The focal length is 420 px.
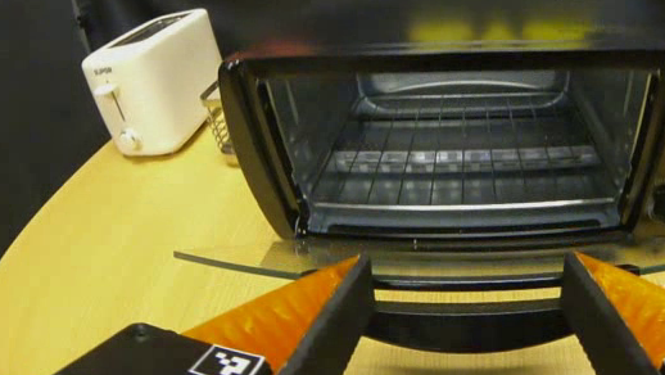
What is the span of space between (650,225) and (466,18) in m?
0.21

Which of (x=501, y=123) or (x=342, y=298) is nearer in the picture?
(x=342, y=298)

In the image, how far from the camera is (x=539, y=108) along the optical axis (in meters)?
0.36

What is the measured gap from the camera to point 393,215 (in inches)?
11.94

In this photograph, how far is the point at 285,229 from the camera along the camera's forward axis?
32.2 centimetres

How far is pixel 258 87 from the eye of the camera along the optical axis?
0.24 meters

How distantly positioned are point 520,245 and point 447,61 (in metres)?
0.16

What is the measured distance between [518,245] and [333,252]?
140 mm

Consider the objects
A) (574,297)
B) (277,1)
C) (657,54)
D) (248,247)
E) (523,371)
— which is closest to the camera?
(574,297)

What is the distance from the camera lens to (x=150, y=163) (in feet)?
1.63

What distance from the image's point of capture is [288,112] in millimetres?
278

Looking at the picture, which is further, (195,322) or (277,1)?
(277,1)

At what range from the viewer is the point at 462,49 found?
0.19 meters

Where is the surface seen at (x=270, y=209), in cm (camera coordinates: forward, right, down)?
(31.0, -4.8, 2.0)

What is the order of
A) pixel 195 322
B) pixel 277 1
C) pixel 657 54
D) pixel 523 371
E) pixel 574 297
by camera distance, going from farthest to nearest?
pixel 277 1
pixel 195 322
pixel 523 371
pixel 657 54
pixel 574 297

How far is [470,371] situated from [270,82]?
24.1cm

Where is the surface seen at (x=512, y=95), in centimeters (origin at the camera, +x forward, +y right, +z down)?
(37.1, 18.0, -10.3)

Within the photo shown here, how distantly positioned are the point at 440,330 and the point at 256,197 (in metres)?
0.19

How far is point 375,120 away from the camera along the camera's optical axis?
40.1 centimetres

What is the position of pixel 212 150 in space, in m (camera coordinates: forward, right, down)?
(0.495, -0.151, -0.043)

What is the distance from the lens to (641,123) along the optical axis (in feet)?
0.62

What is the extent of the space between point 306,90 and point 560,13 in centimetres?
19.5
